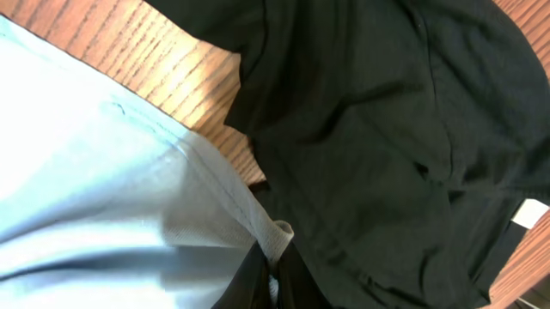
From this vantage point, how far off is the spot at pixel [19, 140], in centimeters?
around 17.3 centimeters
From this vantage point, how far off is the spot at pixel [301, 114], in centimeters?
around 17.9 centimeters
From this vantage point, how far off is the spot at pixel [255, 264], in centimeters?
around 7.3 centimeters
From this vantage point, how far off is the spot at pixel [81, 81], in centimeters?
around 17.5 centimeters
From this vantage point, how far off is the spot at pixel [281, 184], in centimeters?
around 20.6 centimeters
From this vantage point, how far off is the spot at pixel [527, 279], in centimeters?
around 29.4 centimeters
